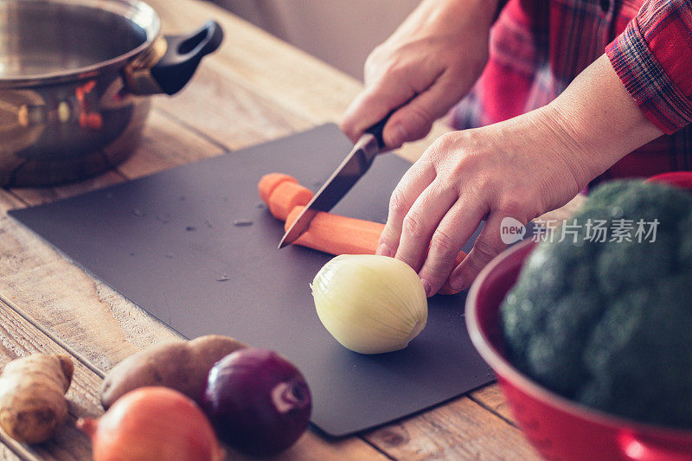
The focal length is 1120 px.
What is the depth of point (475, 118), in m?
1.070
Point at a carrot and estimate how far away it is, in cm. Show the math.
Position in the image: (323, 223)
Endpoints: (258, 187), (457, 291)
Apparent size = sqrt((457 - 258)^2 + (291 - 187)^2) = 225 px
True size: about 15.8 cm
Depth = focal length * true size / apparent size = 1120 * 15.8 / 225 = 78.6 cm
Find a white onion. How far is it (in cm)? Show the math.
Position in the image: (370, 302)
Endpoints: (312, 281), (425, 323)
Apparent size = sqrt((425 - 312)^2 + (323 - 281)^2) = 121 px
True size: about 7.1 cm
Depth = focal length * true size / apparent size = 1120 * 7.1 / 121 = 65.7 cm
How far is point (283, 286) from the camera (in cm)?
74.3
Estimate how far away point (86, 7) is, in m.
0.939
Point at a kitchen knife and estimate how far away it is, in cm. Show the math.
Position in the image: (341, 180)
Endpoints: (282, 247), (394, 109)
Apparent size = sqrt((394 - 282)^2 + (247 - 109)^2) = 178 px
True size: about 13.1 cm
Depth = focal length * true size / apparent size = 1120 * 13.1 / 178 = 82.4 cm
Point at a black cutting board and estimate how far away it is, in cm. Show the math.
Position in the image: (259, 280)
Endpoints: (13, 211), (480, 384)
Apparent size = sqrt((480 - 13)^2 + (384 - 211)^2) = 498 px
True size: about 34.0 cm
Depth = focal length * true size / apparent size = 1120 * 34.0 / 498 = 76.5 cm
